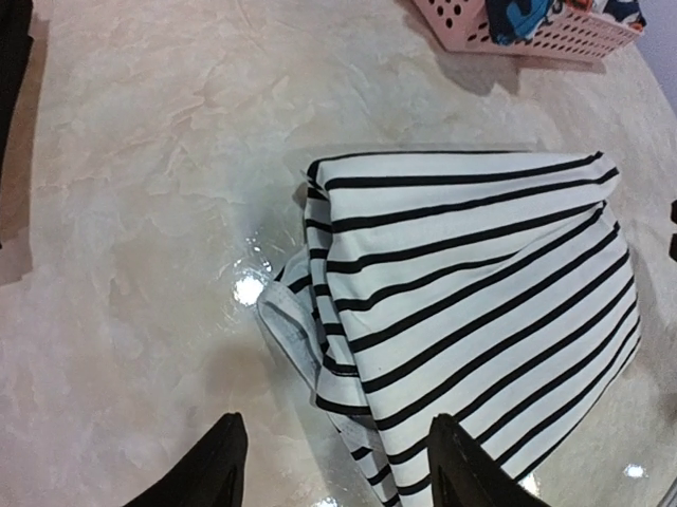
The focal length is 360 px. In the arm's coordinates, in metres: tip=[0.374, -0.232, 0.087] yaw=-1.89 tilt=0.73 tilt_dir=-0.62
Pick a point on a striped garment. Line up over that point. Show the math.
Striped garment: pixel (459, 284)
Where the gripper would land: (295, 392)
Gap right in the image ≈ 0.083 m
Gap up in the image ≈ 0.055 m
Image right, in the arm's axes = (cos(yaw), sin(yaw)) = (cos(-1.89), sin(-1.89)) = (-0.314, -0.949)
Image up, in the arm's axes = (-sin(yaw), cos(yaw)) = (0.949, -0.314)
Move = gap right × image right + gap up × image up = 0.083 × (-0.314, -0.949) + 0.055 × (0.949, -0.314) = (0.026, -0.096) m
Goal = tip + move = (0.374, -0.232) + (0.026, -0.096) = (0.400, -0.328) m
Length of the move = √(0.026² + (-0.096)²) = 0.099 m
Lined up before the move (within 0.02 m)? 0.099 ≥ 0.02, so no
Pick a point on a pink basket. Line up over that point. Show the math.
Pink basket: pixel (579, 36)
Where the gripper would land: (295, 392)
Gap right in the image ≈ 0.256 m
Gap up in the image ≈ 0.295 m
Image right, in the arm's axes = (cos(yaw), sin(yaw)) = (cos(-1.89), sin(-1.89)) = (-0.314, -0.949)
Image up, in the arm's axes = (-sin(yaw), cos(yaw)) = (0.949, -0.314)
Move = gap right × image right + gap up × image up = 0.256 × (-0.314, -0.949) + 0.295 × (0.949, -0.314) = (0.200, -0.336) m
Goal = tip + move = (0.374, -0.232) + (0.200, -0.336) = (0.574, -0.568) m
Length of the move = √(0.200² + (-0.336)²) = 0.391 m
Lined up before the move (within 0.02 m)? 0.391 ≥ 0.02, so no
